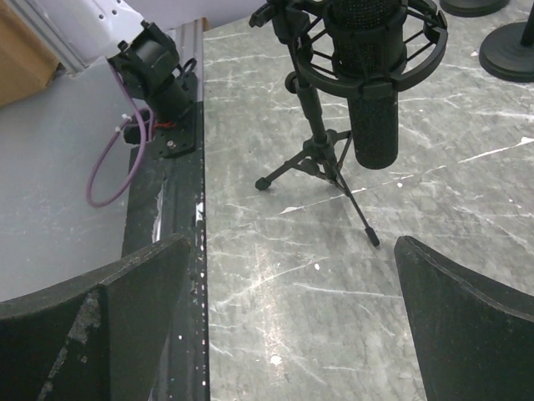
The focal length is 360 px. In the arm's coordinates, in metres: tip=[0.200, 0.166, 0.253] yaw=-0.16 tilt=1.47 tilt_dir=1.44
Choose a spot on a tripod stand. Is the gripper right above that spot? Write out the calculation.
Tripod stand: at (289, 20)
Spot straight below the gripper: (357, 360)
Error right in the picture: about -0.003 m
Error up in the picture: about 0.161 m
Picture right, in the arm's axes = (cos(yaw), sin(yaw)) = (cos(-0.16), sin(-0.16)) = (0.987, -0.159)
Picture up, in the arm's axes = (-sin(yaw), cos(yaw)) = (0.159, 0.987)
Move = error right * picture right + error up * picture up = -0.003 * (0.987, -0.159) + 0.161 * (0.159, 0.987) = (0.023, 0.159) m
New position = tip + move = (0.200, 0.166) + (0.023, 0.159) = (0.223, 0.325) m
Distance to move = sqrt(0.023^2 + 0.159^2) = 0.161 m
Lined up (within 0.02 m)? 0.161 >= 0.02, so no
